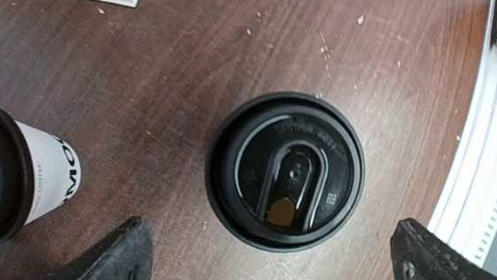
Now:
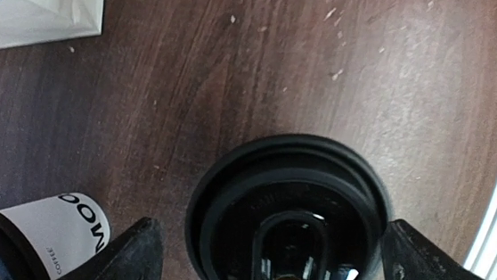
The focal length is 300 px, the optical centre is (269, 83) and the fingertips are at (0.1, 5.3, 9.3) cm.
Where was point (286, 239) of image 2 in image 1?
[292, 165]
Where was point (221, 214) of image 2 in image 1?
[252, 133]
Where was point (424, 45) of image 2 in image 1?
[388, 92]
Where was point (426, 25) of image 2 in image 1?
[392, 78]
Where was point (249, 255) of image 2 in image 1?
[264, 171]
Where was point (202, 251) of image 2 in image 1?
[228, 164]
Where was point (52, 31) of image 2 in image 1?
out of view
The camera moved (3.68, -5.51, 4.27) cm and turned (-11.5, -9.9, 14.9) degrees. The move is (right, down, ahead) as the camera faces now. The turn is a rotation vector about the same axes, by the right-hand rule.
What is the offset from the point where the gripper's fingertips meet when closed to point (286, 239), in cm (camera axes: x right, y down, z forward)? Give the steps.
In image 1: (292, 165)
Lens distortion: too large to triangulate
Depth ~ 10.2 cm
Right of the camera ~ 0.6 cm
Down from the camera ~ 5.8 cm
From the fingertips = (right, down, depth) - fingertips = (0.6, 5.8, 10.2) - (0.1, 5.3, 9.3) = (0.5, 0.5, 0.9) cm
Between the fingers? maybe
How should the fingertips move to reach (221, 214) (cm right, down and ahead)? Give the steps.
In image 1: (252, 133)
Lens distortion: noticeable, but triangulation still works here
Corrected for the turn = (252, 133) rotated by (11.5, 9.9, -14.9) degrees = (309, 69)
Shift in y = 69 - 214 = -145 px
Pixels from centre = 69 - 83 = -14 px
Depth = (focal length * move down - pixels from centre * move ahead) / shift = (300 * (-5.51) - (-14) * 4.27) / (-145) = (-1653 - (-59.78)) / (-145) = -1593.22 / (-145) = 11.0 cm
Right of the camera ~ -1.9 cm
Down from the camera ~ 5.2 cm
From the fingertips = (right, down, depth) - fingertips = (-1.9, 5.2, 11.0) - (0.1, 5.3, 9.3) = (-2.0, -0.1, 1.7) cm
Between the fingers? no
